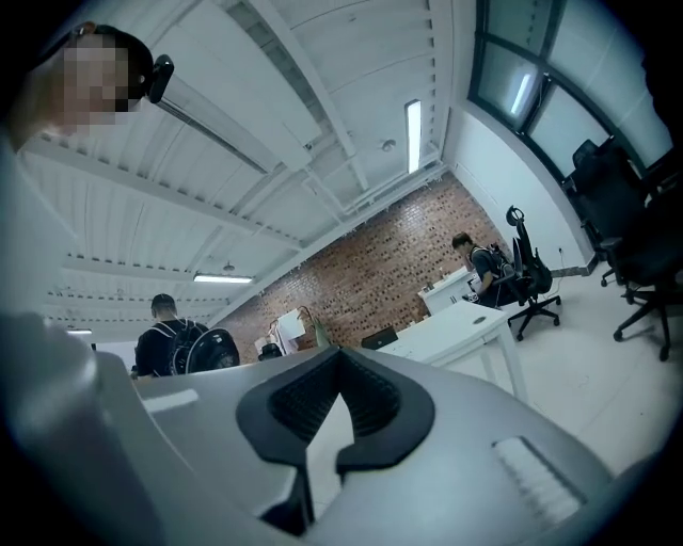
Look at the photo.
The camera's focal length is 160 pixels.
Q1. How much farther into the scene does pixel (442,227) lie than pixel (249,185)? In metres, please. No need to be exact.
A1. 0.8 meters

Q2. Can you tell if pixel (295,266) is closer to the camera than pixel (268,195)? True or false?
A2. False

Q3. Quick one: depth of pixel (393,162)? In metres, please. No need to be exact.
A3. 2.3 meters

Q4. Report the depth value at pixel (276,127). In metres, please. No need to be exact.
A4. 1.0 meters

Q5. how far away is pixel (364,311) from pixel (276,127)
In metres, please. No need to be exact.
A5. 2.8 meters

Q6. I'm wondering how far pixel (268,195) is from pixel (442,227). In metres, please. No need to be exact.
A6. 2.7 meters

